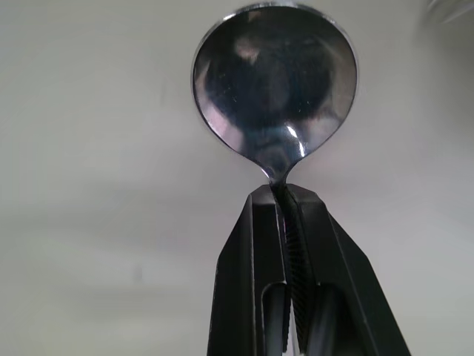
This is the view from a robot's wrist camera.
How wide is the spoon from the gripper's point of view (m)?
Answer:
0.045m.
